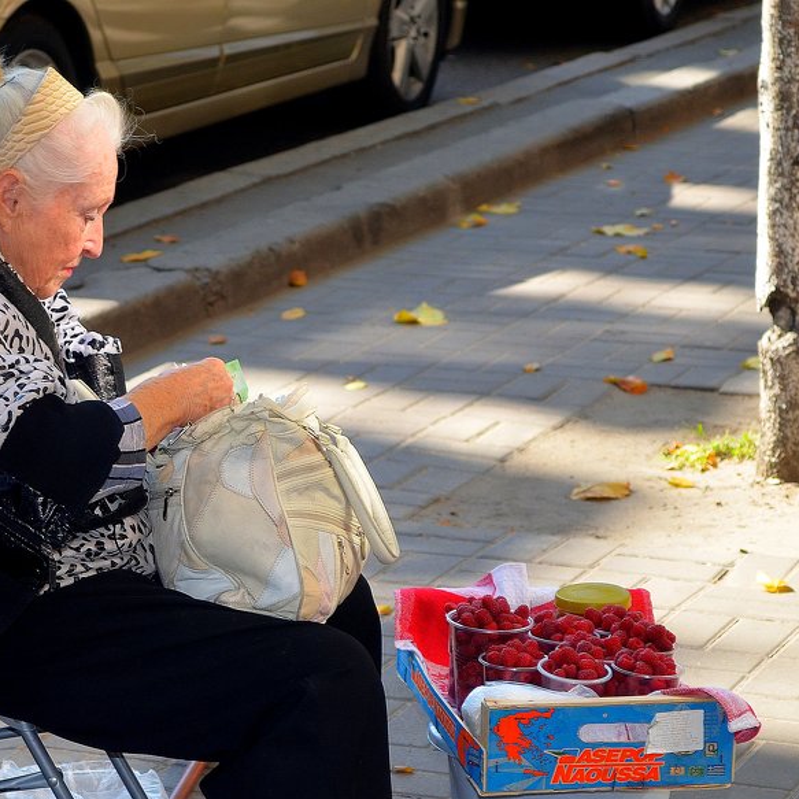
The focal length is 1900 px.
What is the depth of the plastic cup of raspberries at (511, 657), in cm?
290.0
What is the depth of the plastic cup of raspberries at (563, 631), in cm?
300.0
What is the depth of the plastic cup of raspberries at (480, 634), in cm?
299.4
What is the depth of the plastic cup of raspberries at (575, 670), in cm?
286.3
